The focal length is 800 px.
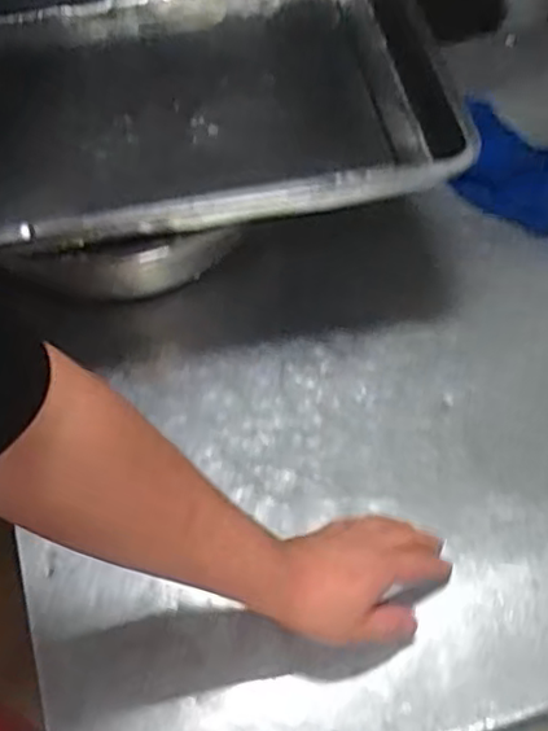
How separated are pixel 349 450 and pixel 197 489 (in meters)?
0.27

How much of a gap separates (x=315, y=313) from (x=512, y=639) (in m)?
0.38

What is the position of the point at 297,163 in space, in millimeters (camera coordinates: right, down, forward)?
(19, -173, 714)

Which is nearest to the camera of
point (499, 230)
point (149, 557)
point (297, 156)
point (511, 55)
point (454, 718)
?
point (149, 557)

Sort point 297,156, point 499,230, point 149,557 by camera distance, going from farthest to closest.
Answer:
point 499,230
point 297,156
point 149,557

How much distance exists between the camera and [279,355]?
30.20 inches

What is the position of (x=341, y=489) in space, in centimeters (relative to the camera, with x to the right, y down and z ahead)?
(5.7, 10.7, 68.5)

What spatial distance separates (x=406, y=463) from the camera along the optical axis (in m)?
0.70

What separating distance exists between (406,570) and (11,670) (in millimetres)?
774

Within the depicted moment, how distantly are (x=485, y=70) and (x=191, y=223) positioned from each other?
0.54m

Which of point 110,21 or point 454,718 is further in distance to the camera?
point 110,21

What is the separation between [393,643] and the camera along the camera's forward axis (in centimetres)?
57.6

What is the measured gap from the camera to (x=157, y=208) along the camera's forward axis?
64.7cm

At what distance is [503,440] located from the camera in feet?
2.37

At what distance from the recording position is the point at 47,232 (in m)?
0.64

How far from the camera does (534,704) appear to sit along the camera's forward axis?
0.58 meters

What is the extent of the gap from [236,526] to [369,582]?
0.13 meters

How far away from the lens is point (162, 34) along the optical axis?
887 millimetres

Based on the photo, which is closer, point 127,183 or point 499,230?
point 127,183

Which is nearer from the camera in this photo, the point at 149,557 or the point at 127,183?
the point at 149,557

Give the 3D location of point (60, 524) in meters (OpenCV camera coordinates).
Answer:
(-0.118, 0.088, 0.434)

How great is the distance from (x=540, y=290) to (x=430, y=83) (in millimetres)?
229

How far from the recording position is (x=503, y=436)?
724 millimetres
